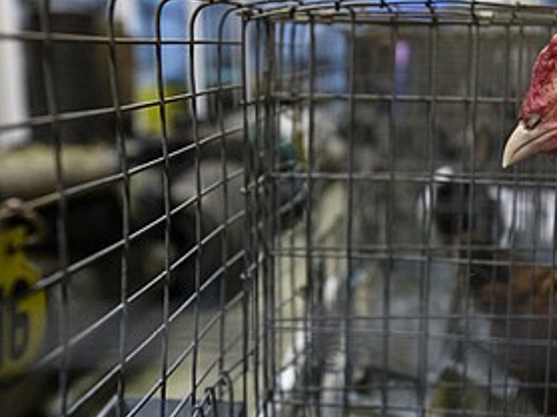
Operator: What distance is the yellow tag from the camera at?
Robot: 50.2cm.
